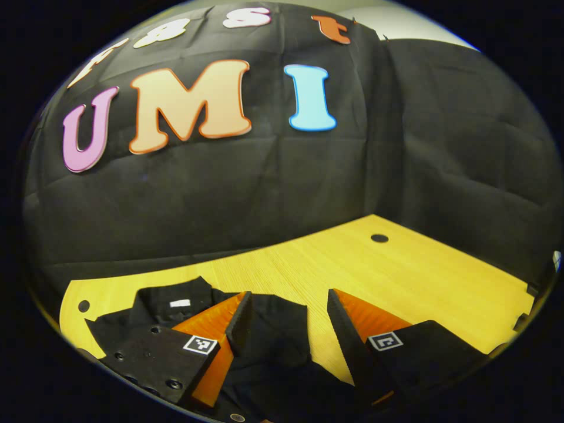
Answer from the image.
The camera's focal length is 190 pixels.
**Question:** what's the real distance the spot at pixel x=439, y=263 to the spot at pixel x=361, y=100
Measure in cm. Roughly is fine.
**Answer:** About 59 cm.

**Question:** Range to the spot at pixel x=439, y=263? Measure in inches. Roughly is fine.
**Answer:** About 13 in.

